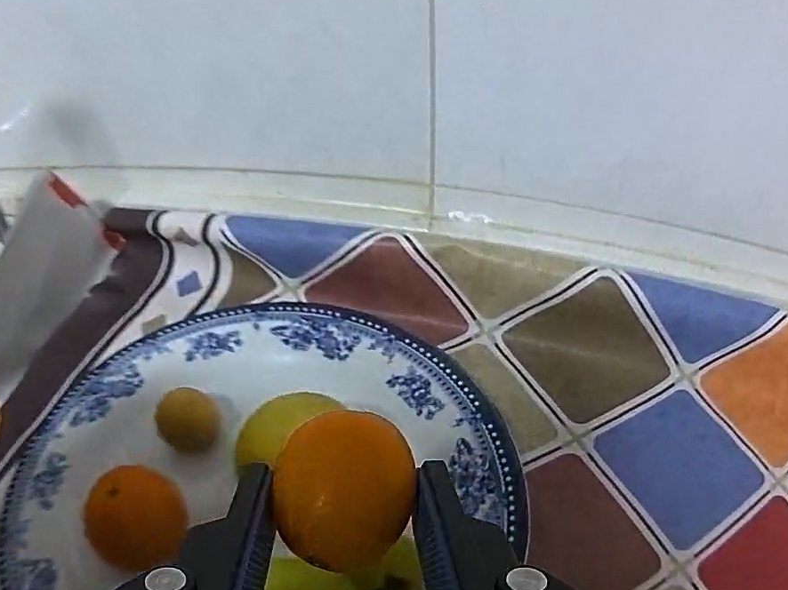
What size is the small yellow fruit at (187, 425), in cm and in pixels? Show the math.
Actual size ≈ 2.9 cm
Edge pixels: (187, 387), (187, 452)
Size in pixels = 452 - 387 = 65 px
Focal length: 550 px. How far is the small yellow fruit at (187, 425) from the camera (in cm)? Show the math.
Distance from the camera = focal length × actual size / size in pixels = 550 × 2.9 / 65 = 24.5 cm
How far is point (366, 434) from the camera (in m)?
0.112
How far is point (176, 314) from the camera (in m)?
0.308
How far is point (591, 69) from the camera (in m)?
0.206
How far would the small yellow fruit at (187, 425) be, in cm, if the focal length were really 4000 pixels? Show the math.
Distance from the camera = focal length × actual size / size in pixels = 4000 × 2.9 / 65 = 178.5 cm
